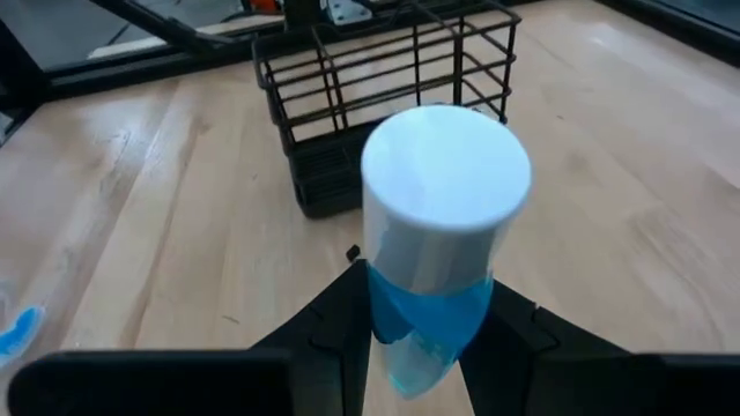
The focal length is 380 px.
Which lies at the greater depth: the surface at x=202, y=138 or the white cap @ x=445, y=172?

surface at x=202, y=138

